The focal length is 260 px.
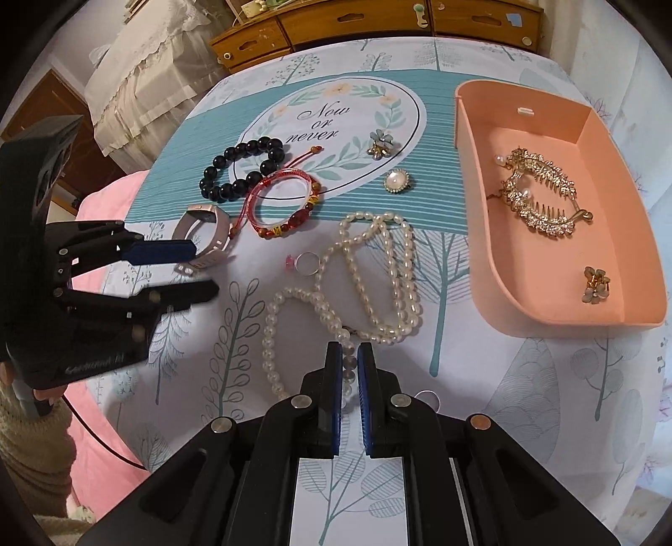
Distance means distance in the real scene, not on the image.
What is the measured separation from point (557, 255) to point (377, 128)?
0.575 ft

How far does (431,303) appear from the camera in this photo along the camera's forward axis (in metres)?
0.14

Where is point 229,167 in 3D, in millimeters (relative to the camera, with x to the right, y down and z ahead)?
(-126, -131, 233)

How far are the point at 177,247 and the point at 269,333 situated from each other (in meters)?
0.10

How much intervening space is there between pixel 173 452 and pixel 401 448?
0.699ft

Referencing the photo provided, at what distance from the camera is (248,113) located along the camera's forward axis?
0.27 metres

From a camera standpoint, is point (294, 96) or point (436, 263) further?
point (294, 96)

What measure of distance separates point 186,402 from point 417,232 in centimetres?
21.6

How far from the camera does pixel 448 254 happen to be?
145mm

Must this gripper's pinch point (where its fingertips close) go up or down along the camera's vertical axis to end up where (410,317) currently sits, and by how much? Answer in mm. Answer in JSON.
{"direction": "up", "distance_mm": 21}

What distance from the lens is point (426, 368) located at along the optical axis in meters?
0.13

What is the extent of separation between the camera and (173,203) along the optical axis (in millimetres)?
247

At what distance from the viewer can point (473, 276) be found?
0.426 feet

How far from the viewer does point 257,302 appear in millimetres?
170

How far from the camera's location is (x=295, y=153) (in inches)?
8.18

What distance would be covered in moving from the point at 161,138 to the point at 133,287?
4.739ft

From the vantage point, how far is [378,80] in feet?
0.73

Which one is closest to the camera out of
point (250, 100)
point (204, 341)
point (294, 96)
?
point (204, 341)

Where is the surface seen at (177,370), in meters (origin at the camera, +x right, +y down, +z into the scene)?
(-0.143, 0.068, 0.175)

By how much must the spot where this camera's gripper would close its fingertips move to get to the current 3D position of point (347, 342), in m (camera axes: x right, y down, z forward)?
(-0.001, -0.006, 0.015)

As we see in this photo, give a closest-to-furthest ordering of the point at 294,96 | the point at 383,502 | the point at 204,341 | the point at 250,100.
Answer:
the point at 383,502, the point at 204,341, the point at 294,96, the point at 250,100

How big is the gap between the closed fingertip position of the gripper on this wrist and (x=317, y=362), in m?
0.03

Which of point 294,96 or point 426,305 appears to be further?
point 294,96

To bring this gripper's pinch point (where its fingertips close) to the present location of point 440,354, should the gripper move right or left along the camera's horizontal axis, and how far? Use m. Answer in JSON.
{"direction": "right", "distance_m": 0.050}

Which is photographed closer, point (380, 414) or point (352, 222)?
point (380, 414)

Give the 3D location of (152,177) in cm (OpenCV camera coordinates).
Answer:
(-31.9, -18.4, 30.3)
